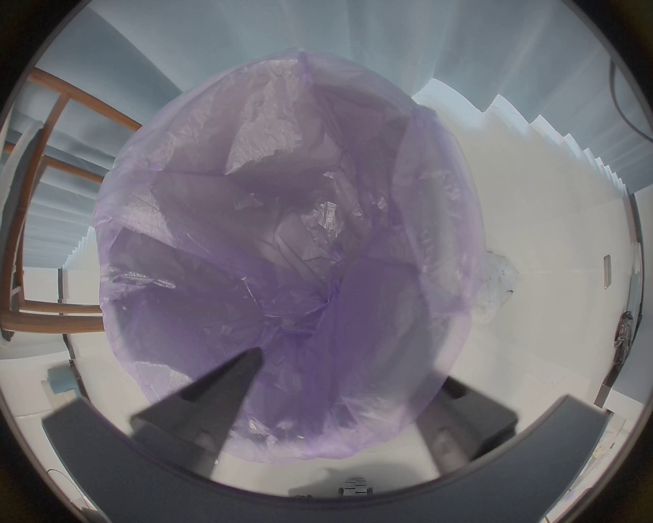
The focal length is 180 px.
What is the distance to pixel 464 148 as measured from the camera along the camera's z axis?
26.7cm
